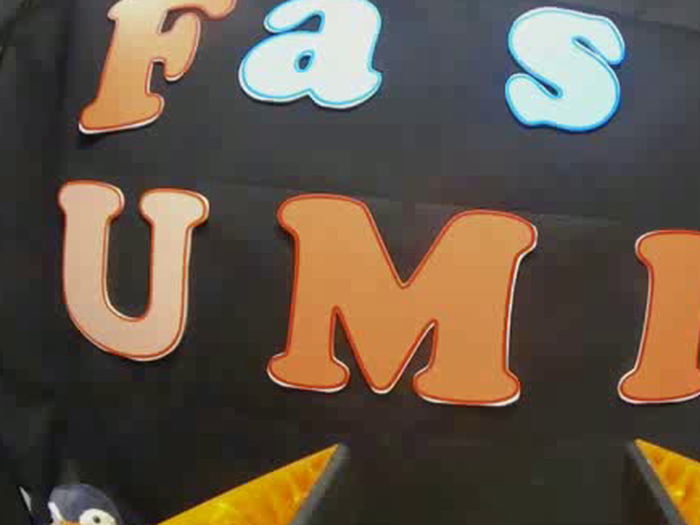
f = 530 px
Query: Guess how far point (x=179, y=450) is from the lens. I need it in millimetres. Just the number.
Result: 819
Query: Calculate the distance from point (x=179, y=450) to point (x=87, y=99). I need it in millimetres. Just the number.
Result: 742
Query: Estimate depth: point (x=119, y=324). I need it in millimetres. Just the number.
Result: 849
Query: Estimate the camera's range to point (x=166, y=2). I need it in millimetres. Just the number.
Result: 897
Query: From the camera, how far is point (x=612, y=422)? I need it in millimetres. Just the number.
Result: 708
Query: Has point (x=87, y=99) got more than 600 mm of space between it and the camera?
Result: Yes.
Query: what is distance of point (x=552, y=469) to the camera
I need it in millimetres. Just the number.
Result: 714
